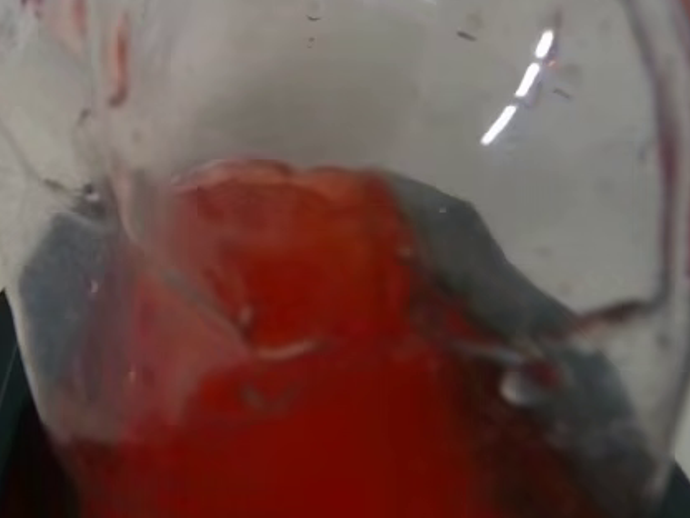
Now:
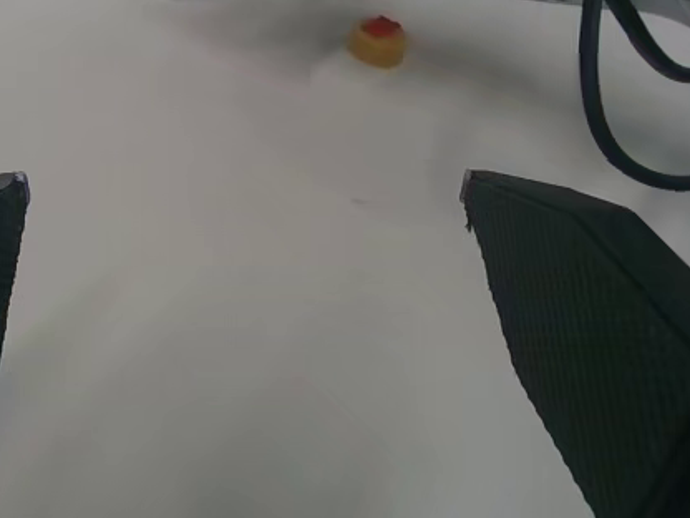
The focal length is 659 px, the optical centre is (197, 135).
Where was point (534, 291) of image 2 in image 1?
on the gripper
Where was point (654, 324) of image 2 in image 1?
on the gripper
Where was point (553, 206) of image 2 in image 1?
on the gripper
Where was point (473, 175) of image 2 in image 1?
on the gripper
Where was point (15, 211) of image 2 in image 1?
on the gripper
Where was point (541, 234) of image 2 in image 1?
on the gripper
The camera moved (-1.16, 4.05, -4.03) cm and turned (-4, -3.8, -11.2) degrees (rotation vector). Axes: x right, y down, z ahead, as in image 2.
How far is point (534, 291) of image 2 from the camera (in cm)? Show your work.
Match in image 1: it moves with the camera, so can't triangulate
Estimated depth ≈ 8.4 cm
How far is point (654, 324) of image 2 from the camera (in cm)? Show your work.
Match in image 1: it moves with the camera, so can't triangulate
Estimated depth ≈ 6.3 cm
